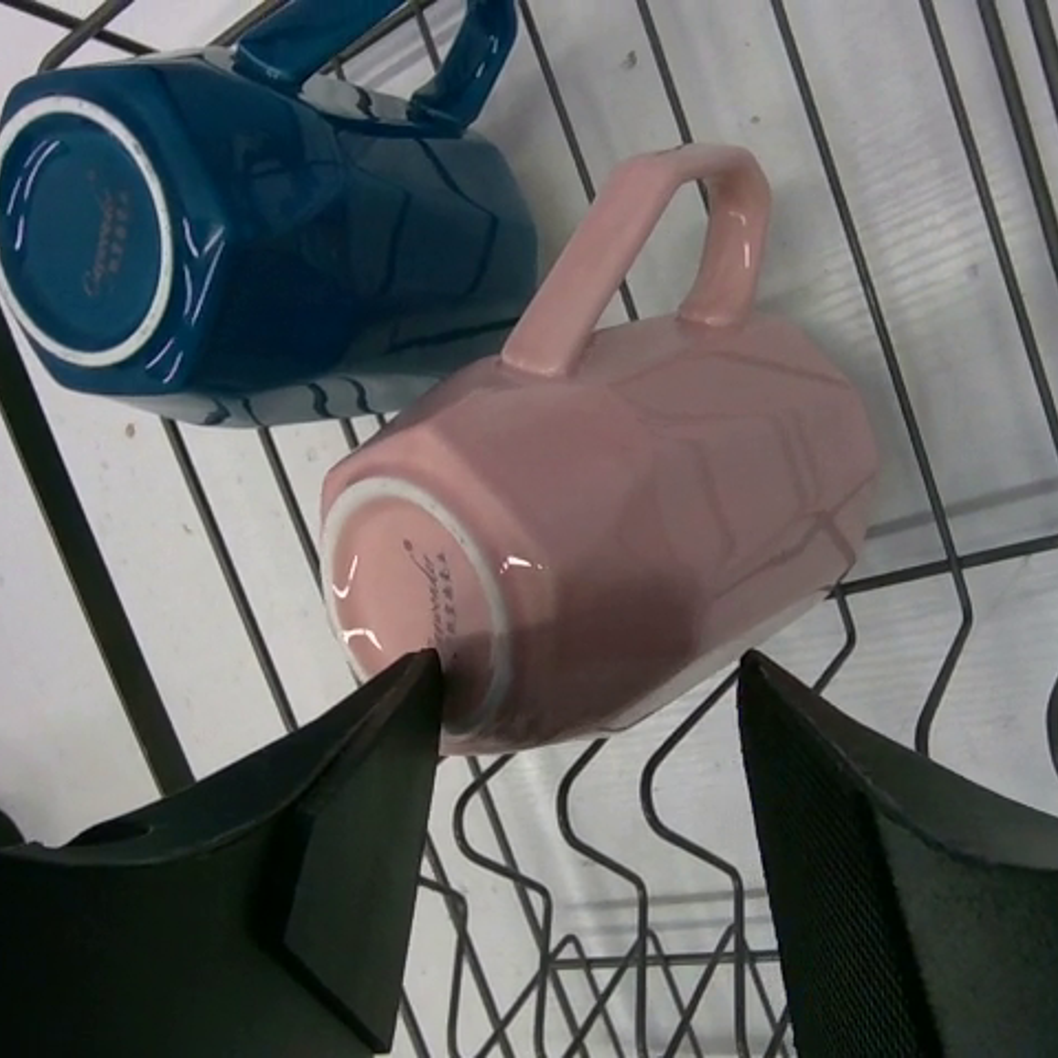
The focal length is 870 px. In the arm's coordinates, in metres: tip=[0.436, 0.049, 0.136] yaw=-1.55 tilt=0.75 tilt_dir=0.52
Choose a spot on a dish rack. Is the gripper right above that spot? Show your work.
Dish rack: at (1012, 247)
Spot straight below the gripper: (584, 646)
Error right in the image ≈ 0.062 m
Error up in the image ≈ 0.074 m
Image right, in the arm's axes = (cos(yaw), sin(yaw)) = (cos(-1.55), sin(-1.55)) = (0.021, -1.000)
Image up, in the arm's axes = (-sin(yaw), cos(yaw)) = (1.000, 0.021)
Move = error right × image right + error up × image up = 0.062 × (0.021, -1.000) + 0.074 × (1.000, 0.021) = (0.075, -0.060) m
Target = tip + move = (0.436, 0.049) + (0.075, -0.060) = (0.511, -0.011) m
Distance to move = √(0.075² + (-0.060)²) = 0.096 m
Lined up (within 0.02 m)? 0.096 ≥ 0.02, so no
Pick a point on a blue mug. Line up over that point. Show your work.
Blue mug: at (234, 236)
Spot straight below the gripper: (584, 646)
Error right in the image ≈ -0.064 m
Error up in the image ≈ 0.070 m
Image right, in the arm's axes = (cos(yaw), sin(yaw)) = (cos(-1.55), sin(-1.55)) = (0.021, -1.000)
Image up, in the arm's axes = (-sin(yaw), cos(yaw)) = (1.000, 0.021)
Move = error right × image right + error up × image up = -0.064 × (0.021, -1.000) + 0.070 × (1.000, 0.021) = (0.069, 0.065) m
Target = tip + move = (0.436, 0.049) + (0.069, 0.065) = (0.505, 0.114) m
Distance to move = √(0.069² + 0.065²) = 0.095 m
Lined up before moving (within 0.02 m)? 0.095 ≥ 0.02, so no
